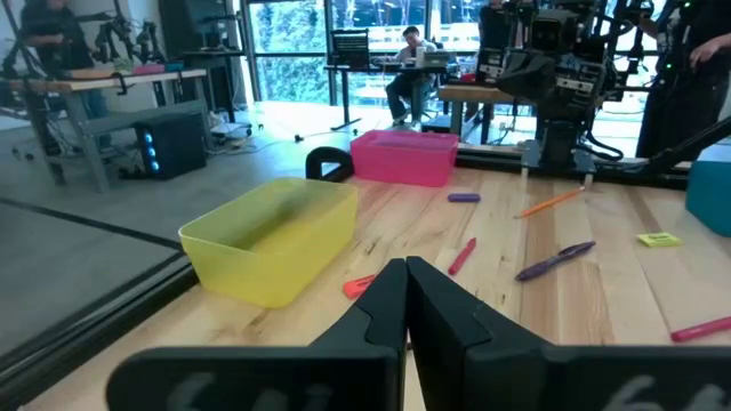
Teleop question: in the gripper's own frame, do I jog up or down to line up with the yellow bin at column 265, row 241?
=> down
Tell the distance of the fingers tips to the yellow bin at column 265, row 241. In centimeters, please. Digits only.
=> 39.3
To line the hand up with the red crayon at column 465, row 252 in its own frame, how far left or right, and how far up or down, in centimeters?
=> right: 10.4, down: 14.6
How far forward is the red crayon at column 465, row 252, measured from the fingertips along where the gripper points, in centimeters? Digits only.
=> 30.5
